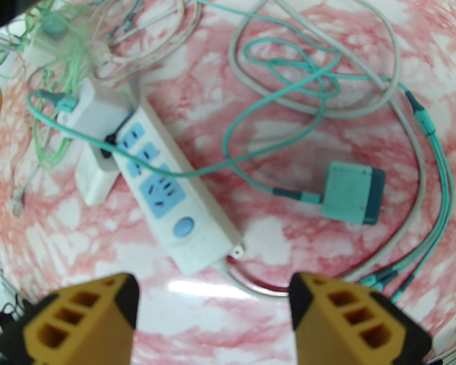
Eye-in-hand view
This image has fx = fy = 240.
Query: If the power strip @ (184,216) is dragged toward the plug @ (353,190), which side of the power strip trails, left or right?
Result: left
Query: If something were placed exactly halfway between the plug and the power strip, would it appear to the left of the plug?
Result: yes
